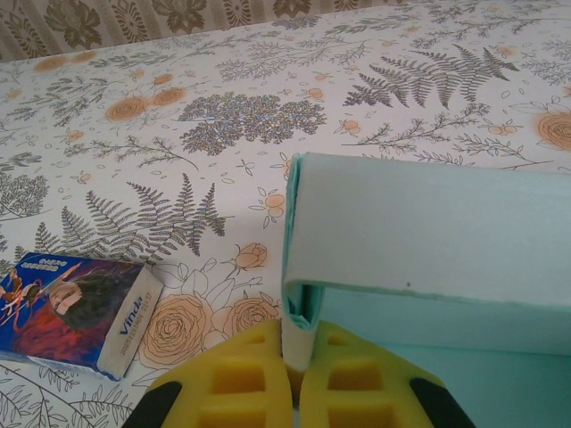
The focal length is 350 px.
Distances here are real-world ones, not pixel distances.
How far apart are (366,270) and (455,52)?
0.349m

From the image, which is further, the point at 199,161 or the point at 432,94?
the point at 432,94

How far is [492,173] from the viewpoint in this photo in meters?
0.075

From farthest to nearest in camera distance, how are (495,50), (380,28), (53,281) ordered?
(380,28), (495,50), (53,281)

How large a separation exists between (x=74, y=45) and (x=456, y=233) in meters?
0.568

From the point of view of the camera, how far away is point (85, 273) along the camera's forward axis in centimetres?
17.6

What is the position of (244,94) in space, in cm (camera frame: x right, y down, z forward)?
(-4.2, -11.2, 32.4)

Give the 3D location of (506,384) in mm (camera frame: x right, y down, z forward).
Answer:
(94, 73, 148)

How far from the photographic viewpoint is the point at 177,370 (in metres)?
0.068

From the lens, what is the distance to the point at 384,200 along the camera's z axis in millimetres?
70

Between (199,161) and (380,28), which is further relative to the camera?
(380,28)

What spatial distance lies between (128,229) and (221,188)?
2.65 inches

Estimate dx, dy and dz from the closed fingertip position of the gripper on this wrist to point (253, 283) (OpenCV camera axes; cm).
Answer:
(-2.1, 0.4, 10.0)

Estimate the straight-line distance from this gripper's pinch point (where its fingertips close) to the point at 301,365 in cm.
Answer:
2.5

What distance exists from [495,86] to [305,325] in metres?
0.307

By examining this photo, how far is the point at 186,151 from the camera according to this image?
278 mm

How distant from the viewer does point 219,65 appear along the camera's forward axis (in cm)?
36.6

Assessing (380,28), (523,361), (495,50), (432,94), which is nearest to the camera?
(523,361)

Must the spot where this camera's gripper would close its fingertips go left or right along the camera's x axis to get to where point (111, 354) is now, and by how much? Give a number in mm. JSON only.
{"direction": "left", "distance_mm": 82}

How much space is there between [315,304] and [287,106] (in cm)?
26.1

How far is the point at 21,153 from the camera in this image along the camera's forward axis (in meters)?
0.303

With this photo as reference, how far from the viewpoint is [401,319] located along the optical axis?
12.8cm

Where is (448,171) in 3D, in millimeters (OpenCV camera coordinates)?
(35, -9, 75)

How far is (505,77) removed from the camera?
29.5cm

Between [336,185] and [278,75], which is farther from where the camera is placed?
[278,75]

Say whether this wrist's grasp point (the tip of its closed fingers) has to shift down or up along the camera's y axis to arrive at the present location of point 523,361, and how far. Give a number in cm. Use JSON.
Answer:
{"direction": "down", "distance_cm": 3.1}

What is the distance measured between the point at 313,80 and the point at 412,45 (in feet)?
0.371
